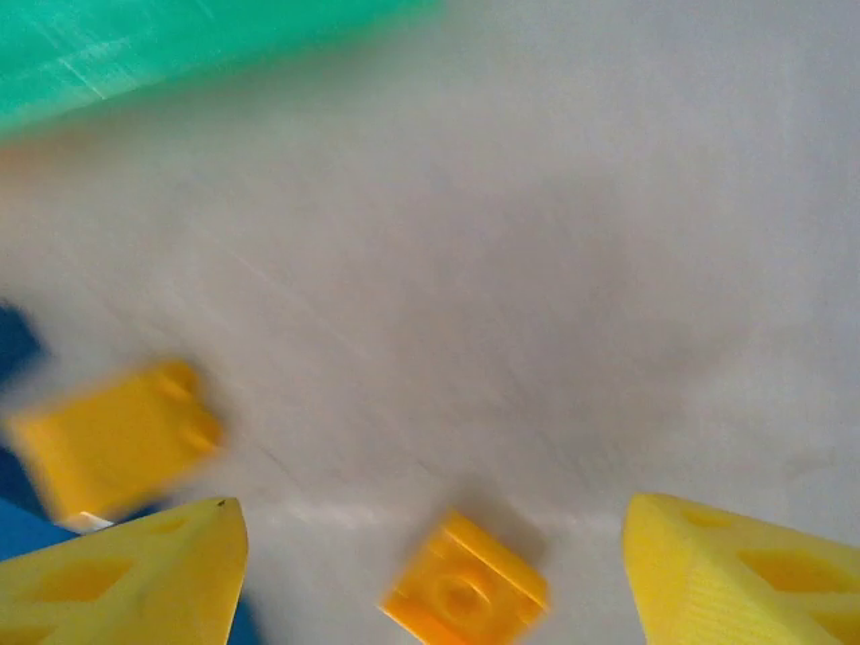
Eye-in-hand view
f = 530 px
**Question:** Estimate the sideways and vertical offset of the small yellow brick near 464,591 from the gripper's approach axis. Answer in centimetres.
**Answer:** Move the gripper 0.9 centimetres to the right and 4.6 centimetres down.

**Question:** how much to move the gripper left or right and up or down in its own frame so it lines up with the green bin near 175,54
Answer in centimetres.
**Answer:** In the end effector's frame, pointing the fingers straight at the green bin near 175,54 calls for a shift of 5.1 centimetres to the left and 7.5 centimetres up.

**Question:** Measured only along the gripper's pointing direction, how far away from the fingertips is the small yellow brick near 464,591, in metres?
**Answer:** Close to 0.021 metres.

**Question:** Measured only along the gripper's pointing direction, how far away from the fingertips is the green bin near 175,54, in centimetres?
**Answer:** Approx. 4.8 centimetres.

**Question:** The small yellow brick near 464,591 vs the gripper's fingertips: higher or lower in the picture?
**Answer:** In the picture, the small yellow brick near 464,591 appears lower than the gripper's fingertips.

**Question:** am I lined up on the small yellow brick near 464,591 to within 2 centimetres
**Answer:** no

